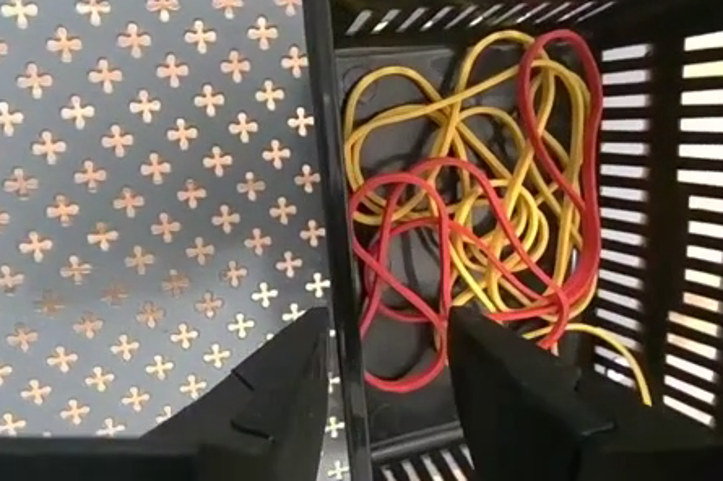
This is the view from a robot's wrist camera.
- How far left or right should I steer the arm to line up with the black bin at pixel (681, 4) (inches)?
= right: 5.8
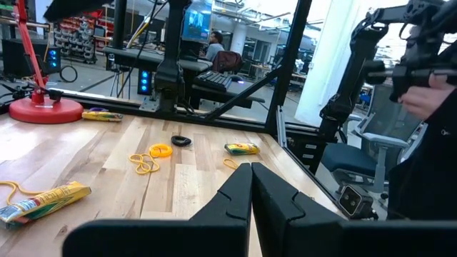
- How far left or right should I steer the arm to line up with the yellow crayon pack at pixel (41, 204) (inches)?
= left: 9.6
